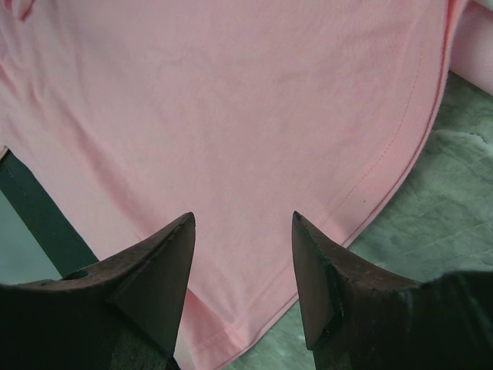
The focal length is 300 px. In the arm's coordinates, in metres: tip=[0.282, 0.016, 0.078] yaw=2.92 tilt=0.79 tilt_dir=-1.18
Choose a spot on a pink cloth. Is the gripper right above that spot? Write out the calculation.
Pink cloth: at (243, 113)
Spot straight below the gripper: (297, 188)
Gap right in the picture ≈ -0.042 m
Gap up in the picture ≈ 0.049 m
Picture right, in the arm's axes = (cos(yaw), sin(yaw)) = (cos(2.92), sin(2.92)) = (-0.976, 0.220)
Picture up, in the arm's axes = (-sin(yaw), cos(yaw)) = (-0.220, -0.976)
Move = gap right * picture right + gap up * picture up = -0.042 * (-0.976, 0.220) + 0.049 * (-0.220, -0.976) = (0.030, -0.057) m
Target = tip + move = (0.282, 0.016) + (0.030, -0.057) = (0.312, -0.041) m
Length of the move = sqrt(0.030^2 + (-0.057)^2) = 0.064 m
Lined up (within 0.02 m)? 0.064 >= 0.02, so no
